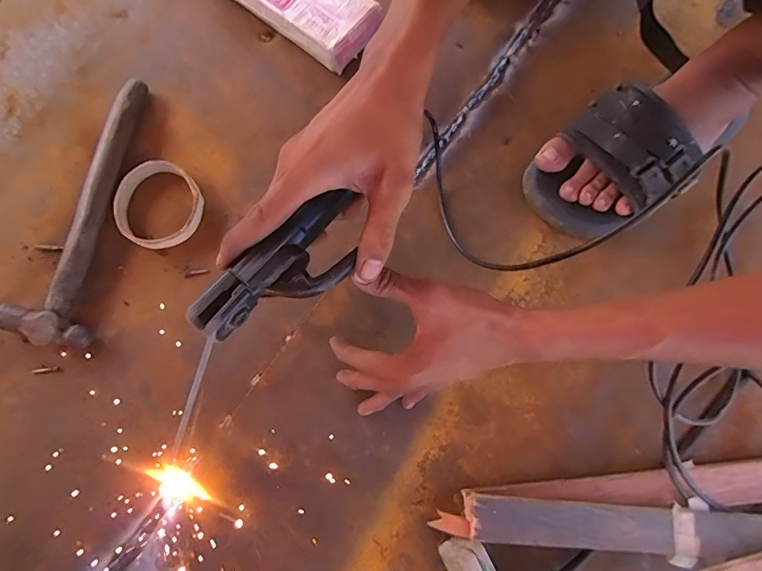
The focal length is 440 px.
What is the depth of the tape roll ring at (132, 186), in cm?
45.2
